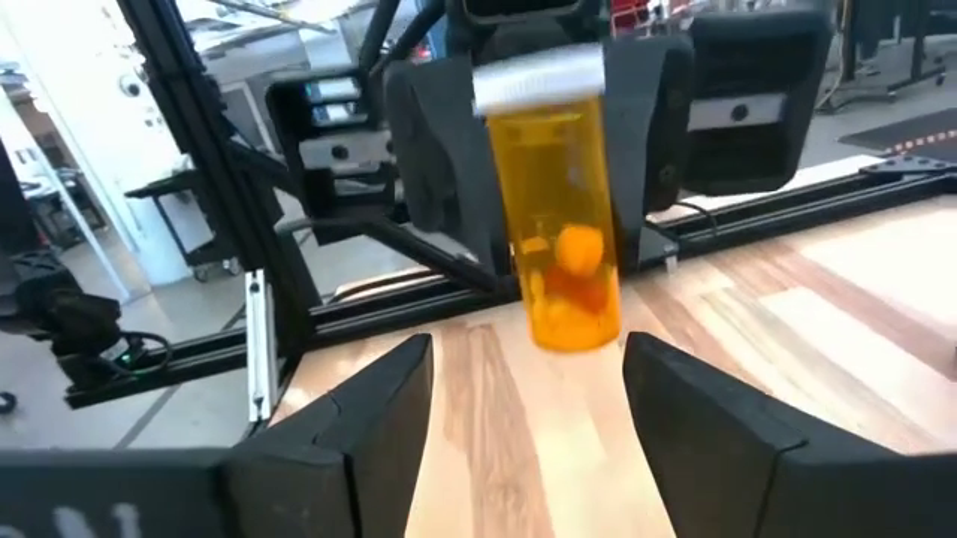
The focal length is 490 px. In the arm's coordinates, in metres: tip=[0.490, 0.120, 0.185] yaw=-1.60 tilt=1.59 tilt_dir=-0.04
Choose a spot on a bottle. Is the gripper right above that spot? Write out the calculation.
Bottle: at (557, 224)
Spot straight below the gripper: (531, 353)
Error right in the image ≈ 0.013 m
Error up in the image ≈ 0.000 m
Image right, in the arm's axes = (cos(yaw), sin(yaw)) = (cos(-1.60), sin(-1.60)) = (-0.029, -1.000)
Image up, in the arm's axes = (-sin(yaw), cos(yaw)) = (1.000, -0.029)
Move = error right × image right + error up × image up = 0.013 × (-0.029, -1.000) + 0.000 × (1.000, -0.029) = (0.000, -0.013) m
Goal = tip + move = (0.490, 0.120) + (0.000, -0.013) = (0.490, 0.107) m
Length of the move = √(0.000² + (-0.013)²) = 0.013 m
Lined up (within 0.02 m)? 0.013 < 0.02, so yes
